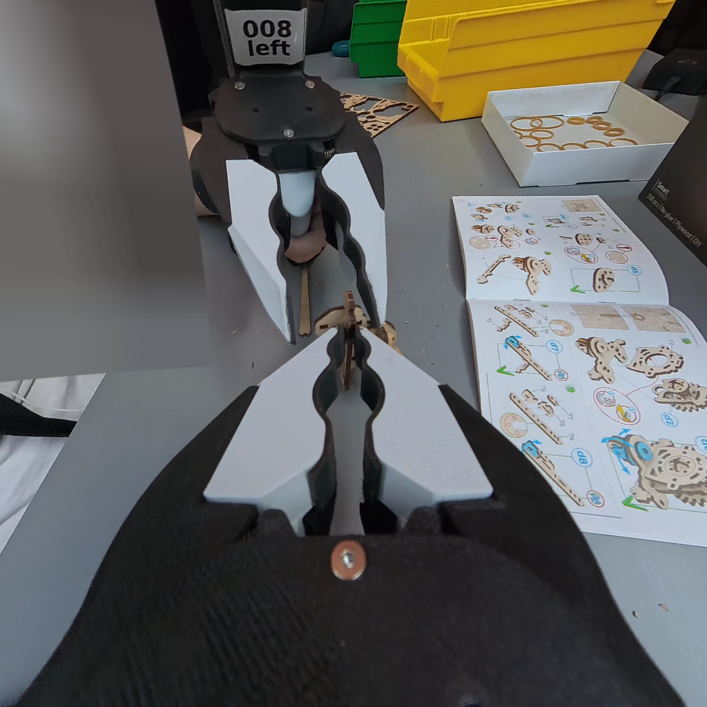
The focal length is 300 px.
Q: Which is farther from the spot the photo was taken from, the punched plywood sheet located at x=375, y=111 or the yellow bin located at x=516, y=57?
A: It's the punched plywood sheet.
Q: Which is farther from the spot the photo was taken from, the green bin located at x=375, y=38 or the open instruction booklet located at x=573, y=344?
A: It's the green bin.
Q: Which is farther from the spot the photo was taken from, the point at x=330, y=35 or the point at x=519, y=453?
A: It's the point at x=330, y=35.
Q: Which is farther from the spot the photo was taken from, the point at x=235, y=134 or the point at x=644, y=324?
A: It's the point at x=644, y=324.
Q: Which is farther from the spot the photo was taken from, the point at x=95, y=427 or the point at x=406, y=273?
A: It's the point at x=406, y=273.
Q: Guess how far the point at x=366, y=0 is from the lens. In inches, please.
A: Estimated at 25.0 inches.
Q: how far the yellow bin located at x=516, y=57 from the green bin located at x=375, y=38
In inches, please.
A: About 12.9 inches.
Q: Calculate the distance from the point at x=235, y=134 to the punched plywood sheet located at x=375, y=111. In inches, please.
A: 16.5 inches
